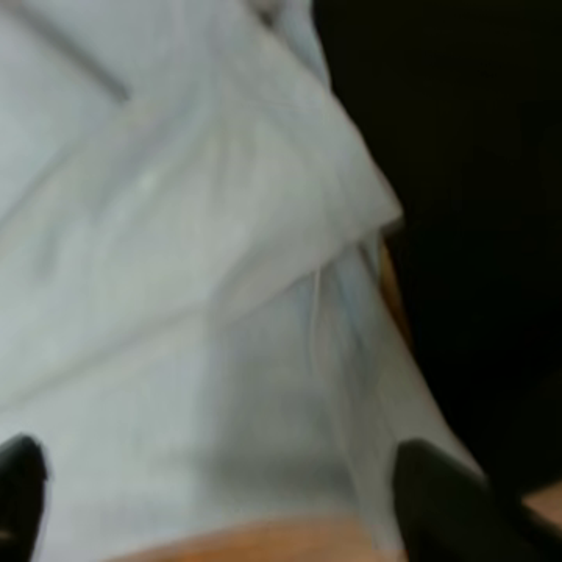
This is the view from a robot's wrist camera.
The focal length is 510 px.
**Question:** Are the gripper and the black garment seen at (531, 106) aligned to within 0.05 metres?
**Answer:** no

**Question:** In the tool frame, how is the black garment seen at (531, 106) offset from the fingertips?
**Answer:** right 0.091 metres; up 0.056 metres; forward 0.082 metres

